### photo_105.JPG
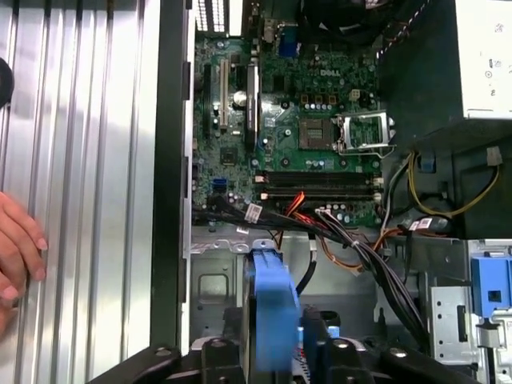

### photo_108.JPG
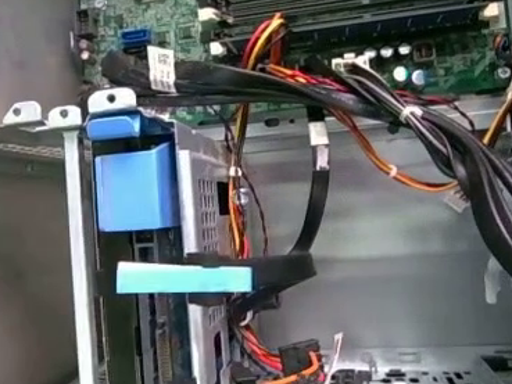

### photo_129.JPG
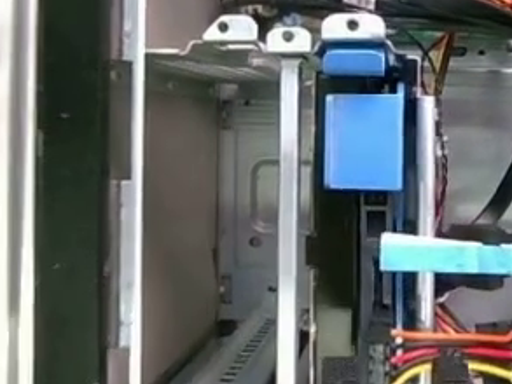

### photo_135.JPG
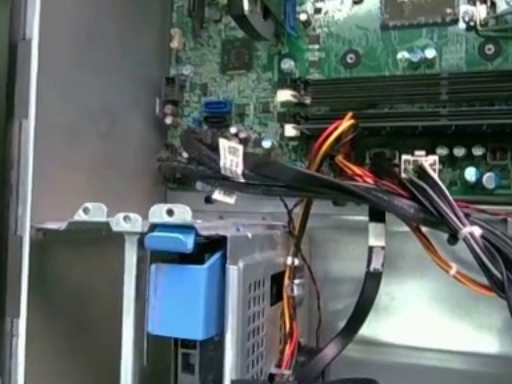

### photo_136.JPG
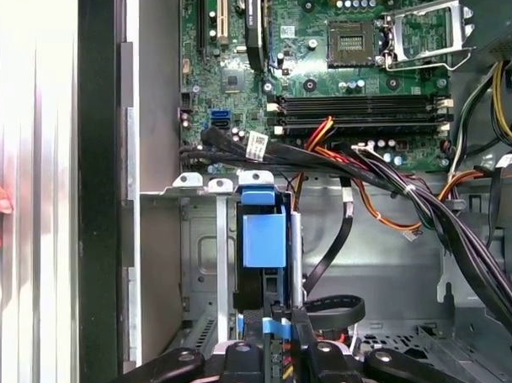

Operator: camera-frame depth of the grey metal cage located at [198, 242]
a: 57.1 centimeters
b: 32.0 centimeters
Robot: b
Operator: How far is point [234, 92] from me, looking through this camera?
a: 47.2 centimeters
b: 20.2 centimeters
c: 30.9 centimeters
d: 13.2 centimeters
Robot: c
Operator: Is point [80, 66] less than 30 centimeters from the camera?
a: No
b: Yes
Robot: b
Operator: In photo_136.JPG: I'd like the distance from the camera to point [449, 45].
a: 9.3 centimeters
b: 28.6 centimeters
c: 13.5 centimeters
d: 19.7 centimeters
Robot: b
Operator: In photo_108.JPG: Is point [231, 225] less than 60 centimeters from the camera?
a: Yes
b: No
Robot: a
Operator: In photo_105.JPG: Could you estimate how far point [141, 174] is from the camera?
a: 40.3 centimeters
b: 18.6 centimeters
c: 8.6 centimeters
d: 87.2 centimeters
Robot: a
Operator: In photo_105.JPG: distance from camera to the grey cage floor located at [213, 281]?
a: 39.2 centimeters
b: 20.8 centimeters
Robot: a
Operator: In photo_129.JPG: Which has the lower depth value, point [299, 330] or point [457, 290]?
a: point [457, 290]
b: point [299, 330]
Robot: b
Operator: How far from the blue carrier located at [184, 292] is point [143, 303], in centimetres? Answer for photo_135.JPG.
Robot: 2.2 centimeters
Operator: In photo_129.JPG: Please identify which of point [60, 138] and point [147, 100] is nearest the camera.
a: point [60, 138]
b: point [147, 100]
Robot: a
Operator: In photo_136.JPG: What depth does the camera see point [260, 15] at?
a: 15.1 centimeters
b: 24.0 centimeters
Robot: b
